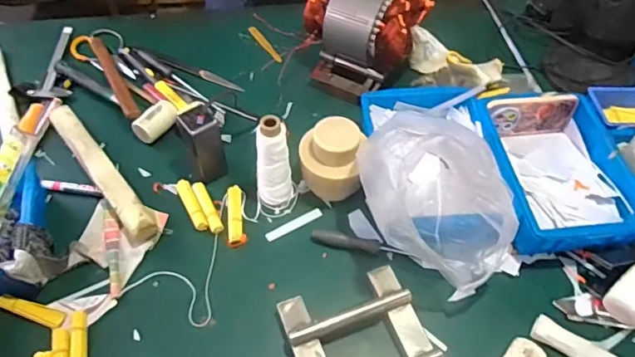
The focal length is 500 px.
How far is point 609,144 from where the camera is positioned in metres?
0.817

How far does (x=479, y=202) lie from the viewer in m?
0.716

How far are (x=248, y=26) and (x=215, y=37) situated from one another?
7.5 centimetres

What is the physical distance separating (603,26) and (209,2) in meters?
1.048

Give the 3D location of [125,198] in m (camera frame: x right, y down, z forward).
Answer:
(-0.289, 0.029, 0.749)

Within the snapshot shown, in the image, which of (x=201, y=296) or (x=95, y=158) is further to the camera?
(x=95, y=158)

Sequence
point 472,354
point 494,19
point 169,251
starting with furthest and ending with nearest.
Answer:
point 494,19
point 169,251
point 472,354

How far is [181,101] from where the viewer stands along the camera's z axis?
0.910 m

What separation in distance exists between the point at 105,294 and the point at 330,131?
0.402 metres

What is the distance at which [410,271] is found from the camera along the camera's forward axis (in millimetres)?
752

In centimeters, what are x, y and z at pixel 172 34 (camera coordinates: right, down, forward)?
(-31.1, -30.9, 106.5)

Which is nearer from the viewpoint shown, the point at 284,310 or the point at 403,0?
the point at 284,310

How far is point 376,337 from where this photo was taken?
27.25 inches

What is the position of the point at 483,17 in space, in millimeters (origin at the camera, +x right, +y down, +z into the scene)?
(374, -364, 1119)

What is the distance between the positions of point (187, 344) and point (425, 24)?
35.55 inches

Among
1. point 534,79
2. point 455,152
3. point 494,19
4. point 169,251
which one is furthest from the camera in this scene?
point 494,19

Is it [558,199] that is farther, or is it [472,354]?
[558,199]

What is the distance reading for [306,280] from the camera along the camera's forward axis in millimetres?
763

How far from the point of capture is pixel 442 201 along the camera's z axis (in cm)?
71.9

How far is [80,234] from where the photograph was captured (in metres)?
0.763

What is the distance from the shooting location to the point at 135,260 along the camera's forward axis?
0.738 meters

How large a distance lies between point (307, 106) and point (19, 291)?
555mm

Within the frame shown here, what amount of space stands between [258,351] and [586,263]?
51.0 cm
